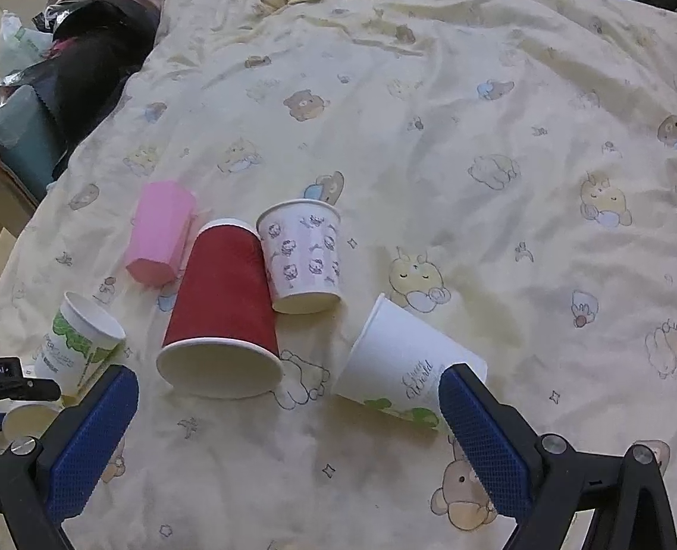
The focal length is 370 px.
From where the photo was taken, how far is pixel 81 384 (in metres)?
0.264

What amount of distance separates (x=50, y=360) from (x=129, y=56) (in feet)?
3.247

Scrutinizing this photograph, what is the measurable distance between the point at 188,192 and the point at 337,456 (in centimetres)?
29.7

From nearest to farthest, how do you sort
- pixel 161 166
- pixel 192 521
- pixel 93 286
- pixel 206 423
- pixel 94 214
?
pixel 192 521 → pixel 206 423 → pixel 93 286 → pixel 94 214 → pixel 161 166

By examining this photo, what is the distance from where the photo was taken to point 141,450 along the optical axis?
23.4 cm

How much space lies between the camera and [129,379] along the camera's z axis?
100 millimetres

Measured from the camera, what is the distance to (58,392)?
22.6 centimetres

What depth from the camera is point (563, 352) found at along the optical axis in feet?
0.731

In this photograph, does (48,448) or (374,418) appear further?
(374,418)

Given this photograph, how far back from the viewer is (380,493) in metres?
0.203

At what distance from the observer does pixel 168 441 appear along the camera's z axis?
23.8cm

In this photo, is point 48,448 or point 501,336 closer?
point 48,448

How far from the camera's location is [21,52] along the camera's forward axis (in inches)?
25.01

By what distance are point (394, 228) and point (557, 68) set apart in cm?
38.1

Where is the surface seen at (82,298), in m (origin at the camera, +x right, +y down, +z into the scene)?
(-0.243, 0.025, 0.289)

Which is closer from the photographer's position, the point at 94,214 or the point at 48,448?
the point at 48,448

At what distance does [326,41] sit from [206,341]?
1.977 feet

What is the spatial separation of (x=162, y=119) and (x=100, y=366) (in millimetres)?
400

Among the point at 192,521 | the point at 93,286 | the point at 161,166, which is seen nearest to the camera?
the point at 192,521

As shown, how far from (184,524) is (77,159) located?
21.53 inches

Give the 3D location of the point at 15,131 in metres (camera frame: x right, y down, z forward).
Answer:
(-0.525, -0.239, 0.392)

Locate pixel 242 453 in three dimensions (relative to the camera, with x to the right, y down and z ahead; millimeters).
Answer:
(-64, 127, 231)

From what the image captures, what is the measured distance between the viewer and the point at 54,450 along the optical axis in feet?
0.190
